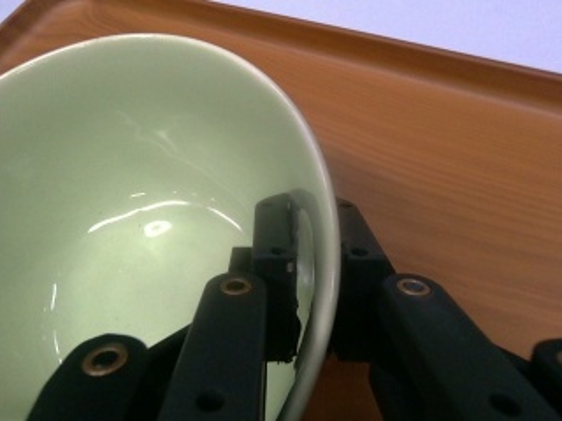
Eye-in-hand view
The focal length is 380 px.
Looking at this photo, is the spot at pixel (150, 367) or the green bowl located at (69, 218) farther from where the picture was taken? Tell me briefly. The green bowl located at (69, 218).
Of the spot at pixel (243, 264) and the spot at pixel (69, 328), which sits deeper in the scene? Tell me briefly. The spot at pixel (69, 328).
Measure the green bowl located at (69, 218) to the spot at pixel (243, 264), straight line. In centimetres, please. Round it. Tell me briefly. It's about 11 cm.
